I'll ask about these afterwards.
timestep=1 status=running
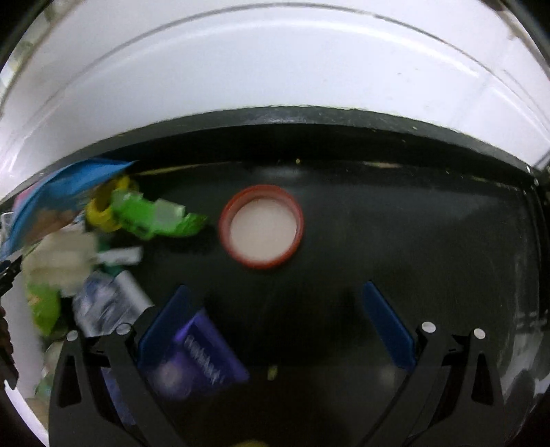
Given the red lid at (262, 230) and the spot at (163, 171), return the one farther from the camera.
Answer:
The spot at (163, 171)
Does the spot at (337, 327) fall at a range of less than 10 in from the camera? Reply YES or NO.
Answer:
YES
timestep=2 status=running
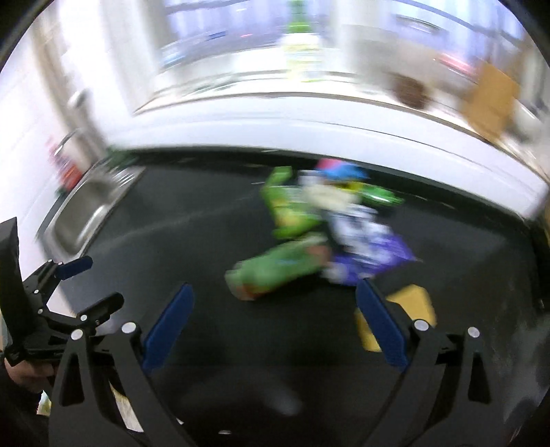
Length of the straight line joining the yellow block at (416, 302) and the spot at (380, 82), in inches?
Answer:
14 in
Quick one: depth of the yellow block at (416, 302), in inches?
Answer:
9 in
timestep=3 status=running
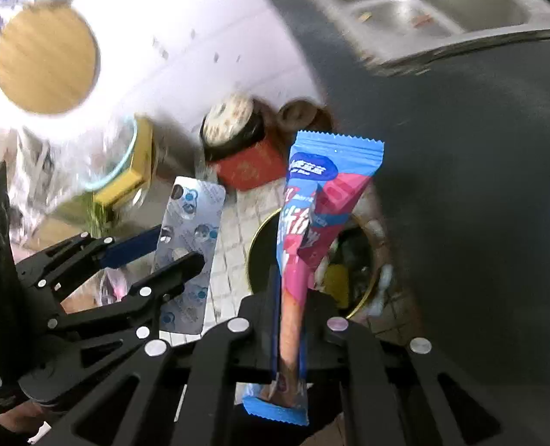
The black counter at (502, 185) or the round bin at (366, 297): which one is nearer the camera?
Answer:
The black counter
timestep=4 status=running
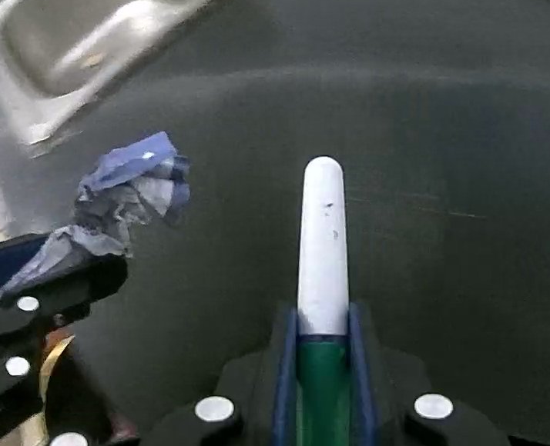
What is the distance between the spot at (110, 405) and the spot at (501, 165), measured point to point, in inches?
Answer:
11 in
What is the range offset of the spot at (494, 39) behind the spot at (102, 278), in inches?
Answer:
6 in
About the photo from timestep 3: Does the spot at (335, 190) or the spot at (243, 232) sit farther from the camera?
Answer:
The spot at (243, 232)
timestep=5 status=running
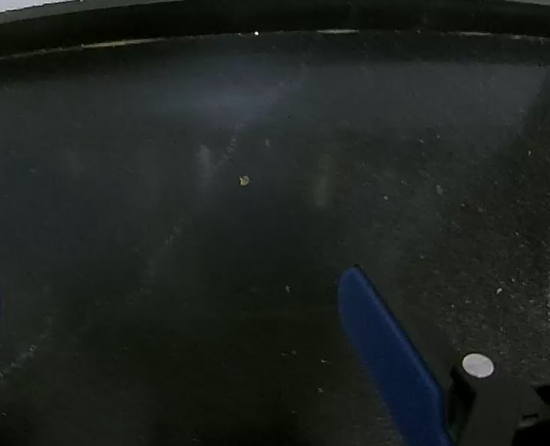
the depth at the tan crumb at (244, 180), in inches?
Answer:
12 in
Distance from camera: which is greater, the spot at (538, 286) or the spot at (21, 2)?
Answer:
The spot at (21, 2)
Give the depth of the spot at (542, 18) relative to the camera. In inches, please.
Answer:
15 in
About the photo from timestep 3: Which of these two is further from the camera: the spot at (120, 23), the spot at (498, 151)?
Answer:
The spot at (120, 23)
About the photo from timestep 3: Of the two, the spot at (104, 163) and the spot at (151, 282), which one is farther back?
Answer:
The spot at (104, 163)
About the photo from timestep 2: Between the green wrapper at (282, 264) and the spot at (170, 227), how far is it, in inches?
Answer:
10 in
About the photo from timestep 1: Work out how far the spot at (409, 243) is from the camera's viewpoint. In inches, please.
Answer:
5 in
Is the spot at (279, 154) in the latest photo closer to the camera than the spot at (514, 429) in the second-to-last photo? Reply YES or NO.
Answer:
NO
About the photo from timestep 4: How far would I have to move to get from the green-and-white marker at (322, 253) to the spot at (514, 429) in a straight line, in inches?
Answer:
6 in
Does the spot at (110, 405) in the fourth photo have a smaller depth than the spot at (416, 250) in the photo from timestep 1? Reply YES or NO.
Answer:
NO
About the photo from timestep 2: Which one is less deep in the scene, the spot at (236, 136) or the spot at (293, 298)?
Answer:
The spot at (293, 298)
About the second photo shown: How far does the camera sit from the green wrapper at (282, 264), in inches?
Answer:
10 in
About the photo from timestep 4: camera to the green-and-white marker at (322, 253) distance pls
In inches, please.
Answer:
5 in
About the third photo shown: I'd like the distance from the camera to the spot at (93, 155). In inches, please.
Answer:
29 in
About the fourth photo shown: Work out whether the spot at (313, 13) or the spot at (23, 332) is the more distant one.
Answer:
The spot at (313, 13)
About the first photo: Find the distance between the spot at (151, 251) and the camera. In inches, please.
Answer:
6 in
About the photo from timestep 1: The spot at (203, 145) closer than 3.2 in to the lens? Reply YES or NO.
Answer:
NO
